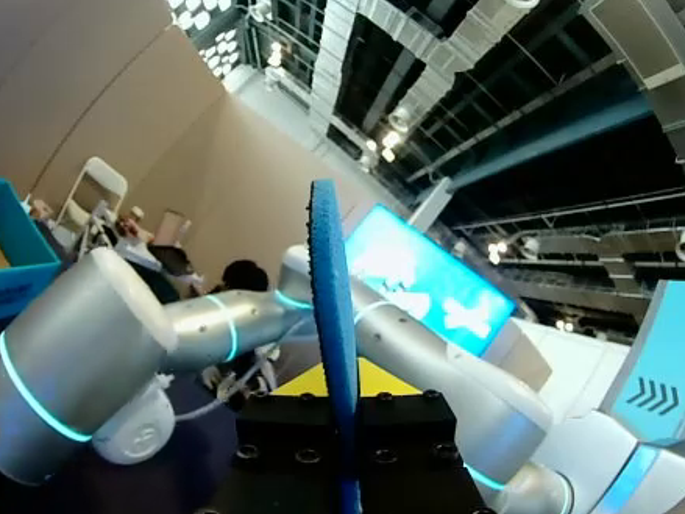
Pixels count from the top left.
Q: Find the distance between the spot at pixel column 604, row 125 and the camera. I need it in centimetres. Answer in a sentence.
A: Measured from the camera, the spot at pixel column 604, row 125 is 381.2 cm away.
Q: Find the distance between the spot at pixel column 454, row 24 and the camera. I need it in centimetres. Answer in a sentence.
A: Measured from the camera, the spot at pixel column 454, row 24 is 463.8 cm away.
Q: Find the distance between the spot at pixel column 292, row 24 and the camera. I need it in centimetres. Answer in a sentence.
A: Measured from the camera, the spot at pixel column 292, row 24 is 695.9 cm away.
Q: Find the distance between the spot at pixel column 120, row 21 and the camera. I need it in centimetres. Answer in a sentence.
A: Measured from the camera, the spot at pixel column 120, row 21 is 134.7 cm away.
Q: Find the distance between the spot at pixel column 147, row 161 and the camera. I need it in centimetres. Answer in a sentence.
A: Measured from the camera, the spot at pixel column 147, row 161 is 223.6 cm away.
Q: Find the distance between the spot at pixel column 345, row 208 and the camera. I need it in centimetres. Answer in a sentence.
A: Measured from the camera, the spot at pixel column 345, row 208 is 227.8 cm away.
